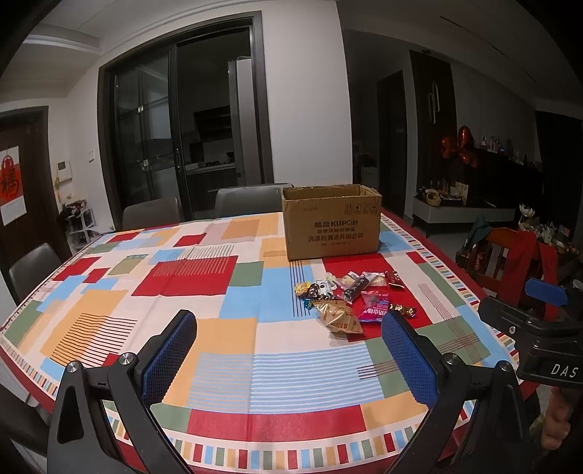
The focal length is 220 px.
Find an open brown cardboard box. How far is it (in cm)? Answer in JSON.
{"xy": [331, 221], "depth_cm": 50.4}
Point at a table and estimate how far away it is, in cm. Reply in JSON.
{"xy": [219, 368], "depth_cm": 27.9}
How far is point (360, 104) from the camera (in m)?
3.245
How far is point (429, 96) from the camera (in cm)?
180.4
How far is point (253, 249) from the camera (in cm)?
62.6
